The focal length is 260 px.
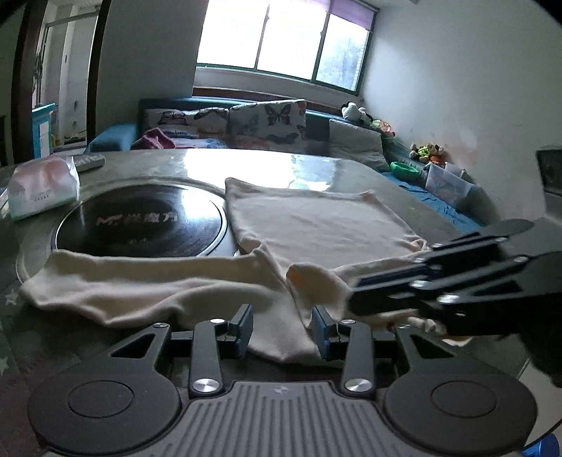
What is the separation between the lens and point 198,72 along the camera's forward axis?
198.1 centimetres

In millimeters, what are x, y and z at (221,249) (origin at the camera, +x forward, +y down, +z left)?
(280, 1, 67)

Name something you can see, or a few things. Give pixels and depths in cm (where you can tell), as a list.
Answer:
- cream garment (316, 225): 34.6 cm
- dark round plate (140, 225): 28.7 cm
- tissue pack (42, 187)
- desk (281, 165): 57.3 cm

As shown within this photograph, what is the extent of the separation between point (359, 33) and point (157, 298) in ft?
11.695

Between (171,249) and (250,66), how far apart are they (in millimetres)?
2752

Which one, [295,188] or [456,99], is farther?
[456,99]

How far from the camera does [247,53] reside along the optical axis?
213.9cm

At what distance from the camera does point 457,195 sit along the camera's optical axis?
5.503ft

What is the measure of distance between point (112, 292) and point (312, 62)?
3.135 m

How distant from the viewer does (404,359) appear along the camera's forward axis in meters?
0.074

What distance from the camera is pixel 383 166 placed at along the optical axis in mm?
2114

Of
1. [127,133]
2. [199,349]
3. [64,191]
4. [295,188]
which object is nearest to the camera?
[199,349]

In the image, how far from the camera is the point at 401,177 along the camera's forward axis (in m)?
2.009

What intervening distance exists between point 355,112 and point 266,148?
1.052 metres

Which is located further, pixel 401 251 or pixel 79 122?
pixel 79 122

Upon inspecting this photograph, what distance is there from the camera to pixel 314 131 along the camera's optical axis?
2.058m

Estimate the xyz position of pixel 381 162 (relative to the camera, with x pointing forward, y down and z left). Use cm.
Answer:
(212.7, -77.1, -89.1)

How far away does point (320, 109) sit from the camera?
2.399 meters
